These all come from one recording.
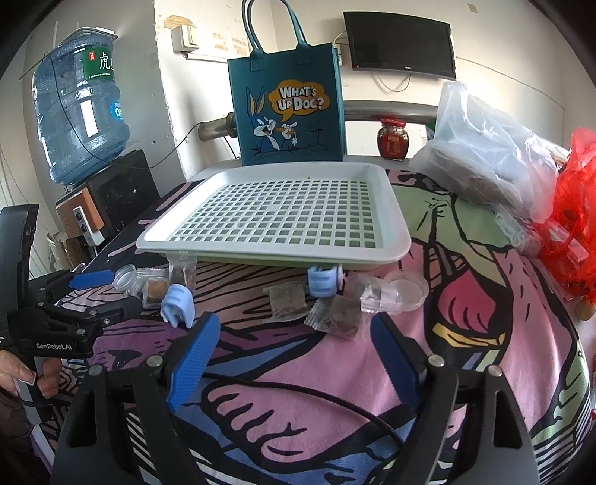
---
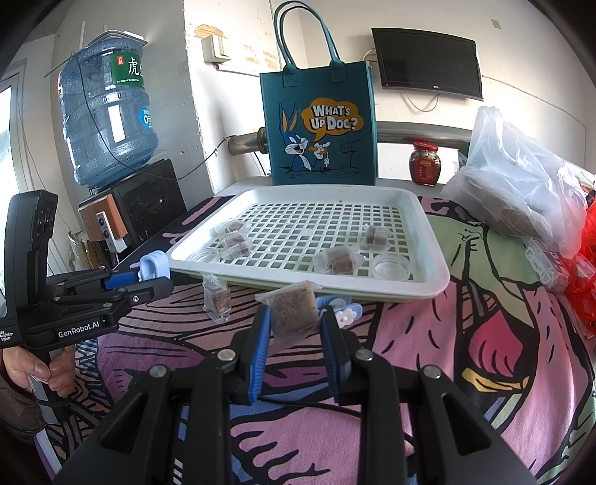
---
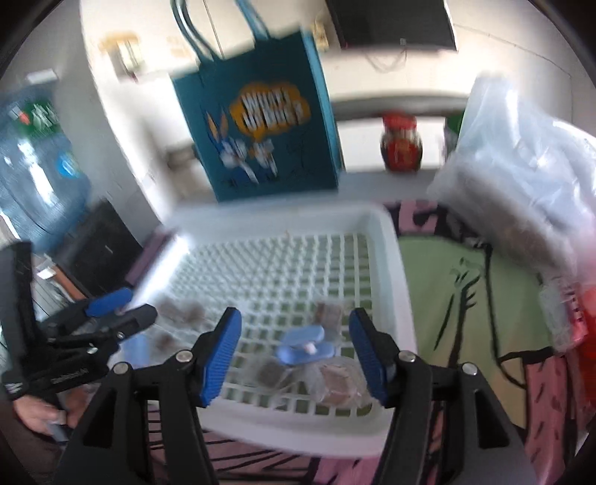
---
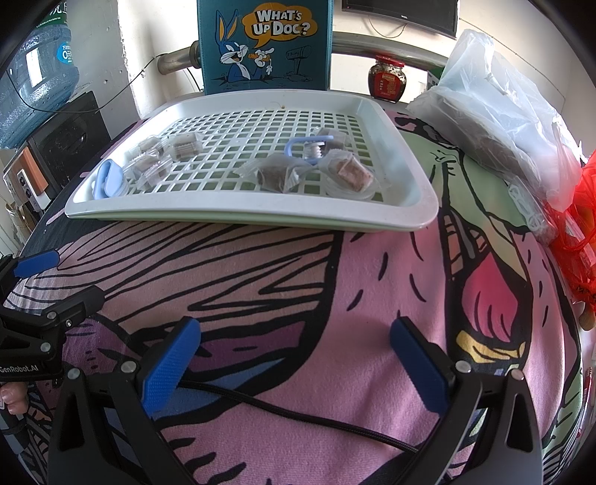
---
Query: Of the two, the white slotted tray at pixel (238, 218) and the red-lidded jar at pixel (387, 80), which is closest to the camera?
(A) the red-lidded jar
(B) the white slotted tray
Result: B
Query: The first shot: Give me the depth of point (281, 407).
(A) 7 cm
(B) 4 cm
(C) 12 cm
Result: C
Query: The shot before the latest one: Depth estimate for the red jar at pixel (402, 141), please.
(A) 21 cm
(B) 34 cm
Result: B
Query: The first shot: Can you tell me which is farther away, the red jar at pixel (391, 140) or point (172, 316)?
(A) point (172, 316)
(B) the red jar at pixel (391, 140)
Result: B
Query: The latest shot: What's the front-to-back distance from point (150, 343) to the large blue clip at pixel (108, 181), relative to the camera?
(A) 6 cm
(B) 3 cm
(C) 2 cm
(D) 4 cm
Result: D
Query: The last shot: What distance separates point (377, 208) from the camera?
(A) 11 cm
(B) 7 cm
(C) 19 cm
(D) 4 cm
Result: A
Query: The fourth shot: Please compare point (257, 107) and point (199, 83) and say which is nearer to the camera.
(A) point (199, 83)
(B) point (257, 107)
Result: B
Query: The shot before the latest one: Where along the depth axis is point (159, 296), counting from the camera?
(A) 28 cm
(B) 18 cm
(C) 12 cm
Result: A
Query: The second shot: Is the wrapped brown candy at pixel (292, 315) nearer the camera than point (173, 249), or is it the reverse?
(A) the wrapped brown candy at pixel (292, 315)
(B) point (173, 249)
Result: A
